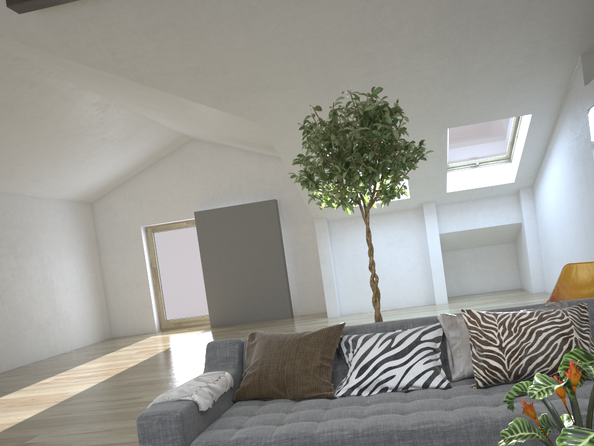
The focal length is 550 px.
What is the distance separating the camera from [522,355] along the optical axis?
7.33 ft

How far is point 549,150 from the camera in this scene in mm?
7513

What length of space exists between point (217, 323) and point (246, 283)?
37.7 inches

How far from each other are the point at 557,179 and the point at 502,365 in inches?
229

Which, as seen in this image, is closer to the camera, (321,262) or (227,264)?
(321,262)

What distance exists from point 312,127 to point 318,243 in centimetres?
607

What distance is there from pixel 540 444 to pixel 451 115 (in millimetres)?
5527

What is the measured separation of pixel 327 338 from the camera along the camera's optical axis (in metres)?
2.70

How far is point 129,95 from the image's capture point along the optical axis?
722 centimetres

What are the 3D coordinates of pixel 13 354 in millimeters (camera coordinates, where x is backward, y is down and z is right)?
(-8611, 2045, -4397)

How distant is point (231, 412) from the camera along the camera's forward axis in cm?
251

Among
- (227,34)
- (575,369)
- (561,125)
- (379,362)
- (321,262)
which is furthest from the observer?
(321,262)

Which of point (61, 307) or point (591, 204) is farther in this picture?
point (61, 307)

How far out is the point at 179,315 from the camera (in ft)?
36.7

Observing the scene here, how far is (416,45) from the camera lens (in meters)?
5.73

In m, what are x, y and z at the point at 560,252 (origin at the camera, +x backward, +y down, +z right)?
(-7.49, 0.41, 3.72)

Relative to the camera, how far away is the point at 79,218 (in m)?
10.9

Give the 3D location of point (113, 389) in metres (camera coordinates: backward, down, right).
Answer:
(-5.68, 1.73, -1.91)

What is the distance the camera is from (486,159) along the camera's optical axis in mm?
8593

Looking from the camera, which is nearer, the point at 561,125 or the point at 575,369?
the point at 575,369

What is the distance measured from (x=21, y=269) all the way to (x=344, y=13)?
268 inches

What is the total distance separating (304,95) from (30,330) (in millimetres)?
6089

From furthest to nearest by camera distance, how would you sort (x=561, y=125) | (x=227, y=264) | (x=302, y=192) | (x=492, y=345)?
(x=227, y=264) > (x=302, y=192) > (x=561, y=125) > (x=492, y=345)
